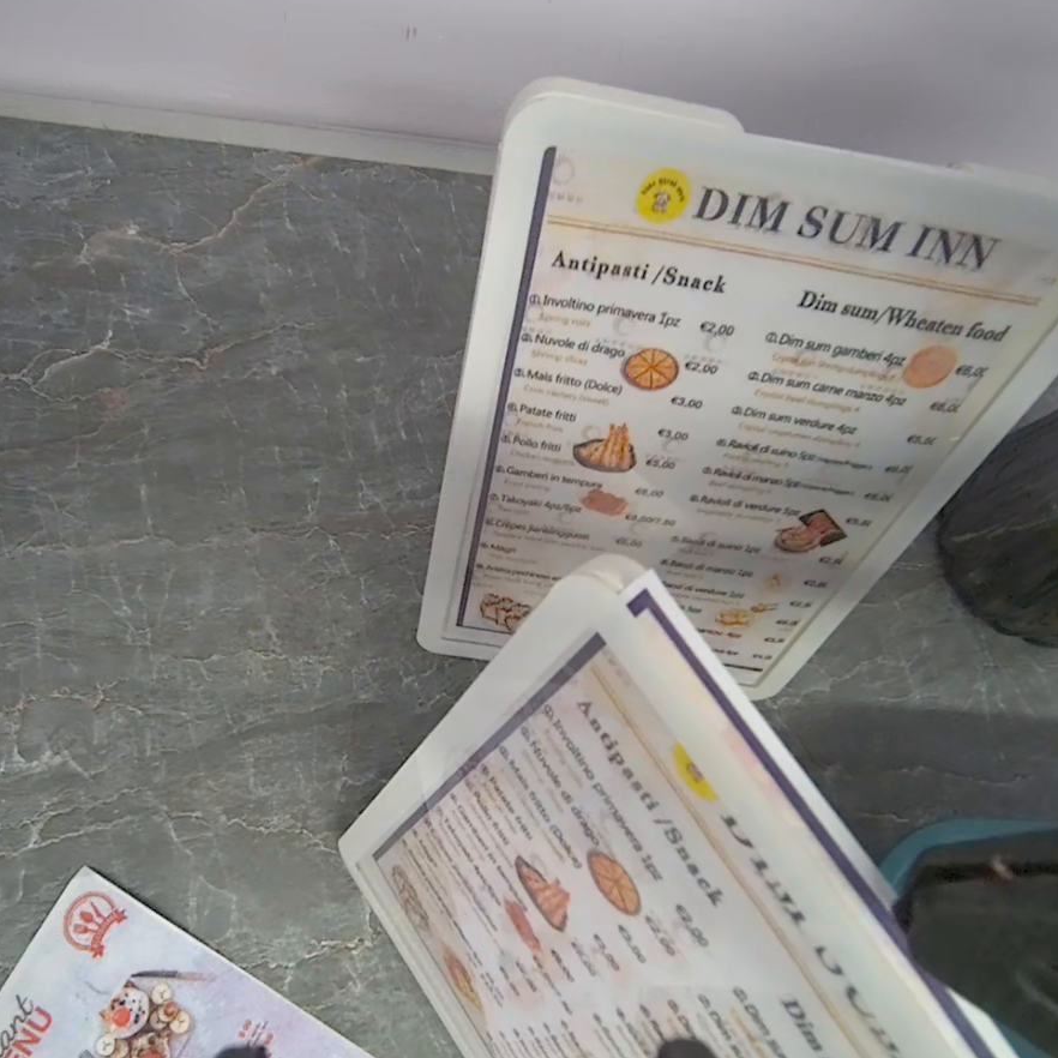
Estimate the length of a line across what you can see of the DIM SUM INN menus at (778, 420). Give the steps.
Actual span ≈ 16.6 cm
Endpoints: (464, 358), (979, 461)
Apparent span = √((979 − 464)² + (461 − 358)²) = 525 px
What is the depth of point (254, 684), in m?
0.357
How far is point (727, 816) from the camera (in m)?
0.151
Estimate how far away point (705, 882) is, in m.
0.163
